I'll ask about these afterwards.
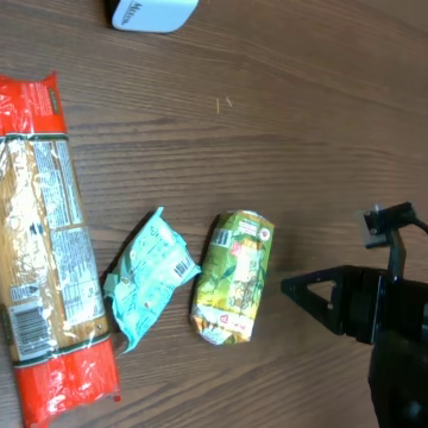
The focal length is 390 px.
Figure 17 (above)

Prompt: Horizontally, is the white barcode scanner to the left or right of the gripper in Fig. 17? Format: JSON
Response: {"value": "left"}

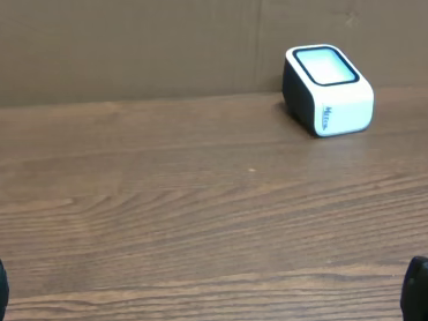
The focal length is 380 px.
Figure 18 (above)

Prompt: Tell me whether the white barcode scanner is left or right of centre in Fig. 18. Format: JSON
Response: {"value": "right"}

